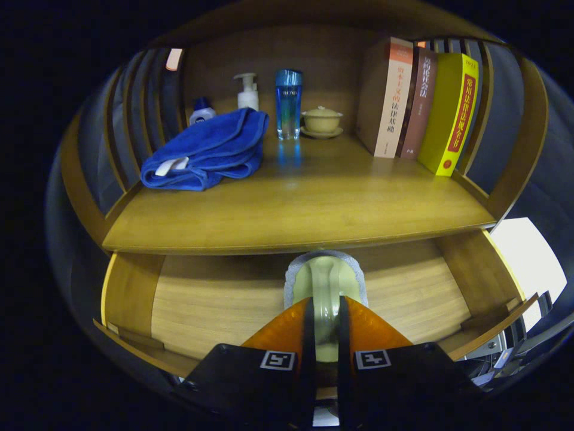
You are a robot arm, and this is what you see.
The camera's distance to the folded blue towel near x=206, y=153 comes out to 0.223 m.
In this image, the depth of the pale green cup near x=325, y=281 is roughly 0.131 m.
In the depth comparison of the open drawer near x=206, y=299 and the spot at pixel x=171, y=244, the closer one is the spot at pixel x=171, y=244.
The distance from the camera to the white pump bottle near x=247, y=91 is 0.322 m.
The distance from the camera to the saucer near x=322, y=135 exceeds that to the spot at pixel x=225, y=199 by 0.141 m.
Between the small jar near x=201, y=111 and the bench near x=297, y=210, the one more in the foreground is the bench.
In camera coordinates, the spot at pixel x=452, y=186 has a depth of 0.217 m.
